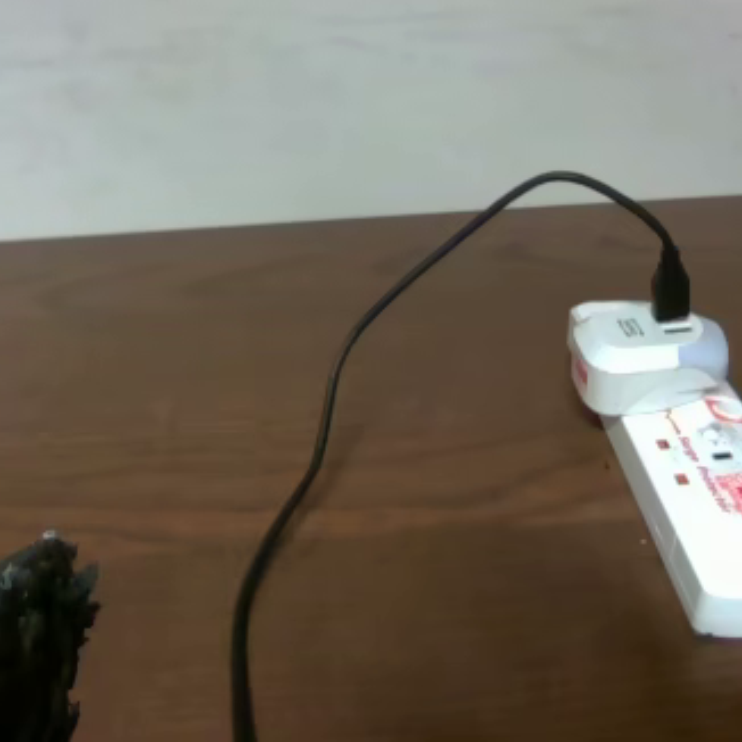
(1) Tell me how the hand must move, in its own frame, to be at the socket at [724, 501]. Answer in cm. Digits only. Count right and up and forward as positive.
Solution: [+11.7, -11.4, +16.8]
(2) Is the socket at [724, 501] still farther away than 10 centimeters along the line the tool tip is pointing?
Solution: yes
